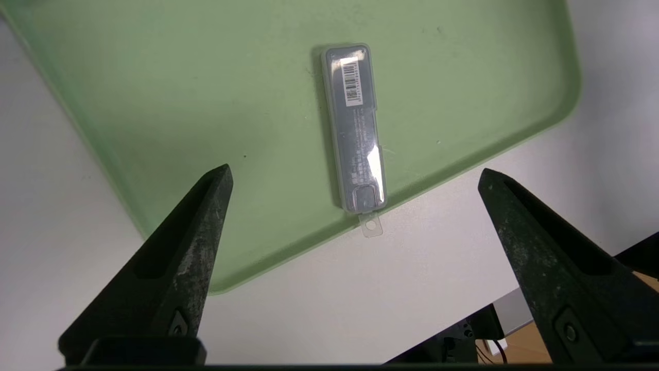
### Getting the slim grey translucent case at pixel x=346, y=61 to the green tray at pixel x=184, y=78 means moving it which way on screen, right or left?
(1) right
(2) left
(2) left

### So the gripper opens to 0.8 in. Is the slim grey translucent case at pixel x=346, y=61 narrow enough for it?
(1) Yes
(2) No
(2) No

